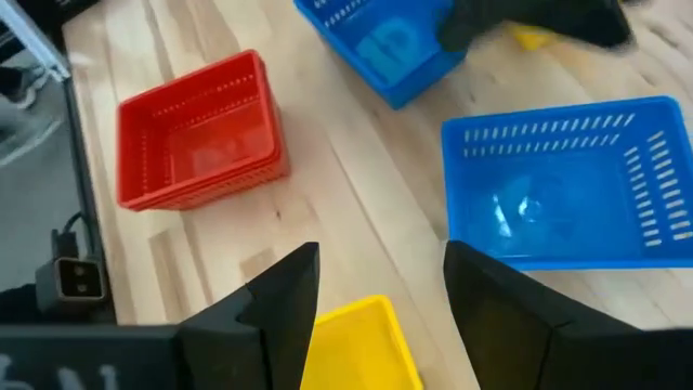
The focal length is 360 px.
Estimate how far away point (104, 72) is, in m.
0.498
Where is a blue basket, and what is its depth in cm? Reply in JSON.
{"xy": [569, 177], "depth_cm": 28.8}
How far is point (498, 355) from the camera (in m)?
0.075
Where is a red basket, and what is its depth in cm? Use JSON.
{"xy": [200, 140], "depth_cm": 39.2}
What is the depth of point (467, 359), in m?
0.269
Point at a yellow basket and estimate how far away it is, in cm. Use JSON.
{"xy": [360, 356], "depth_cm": 28.8}
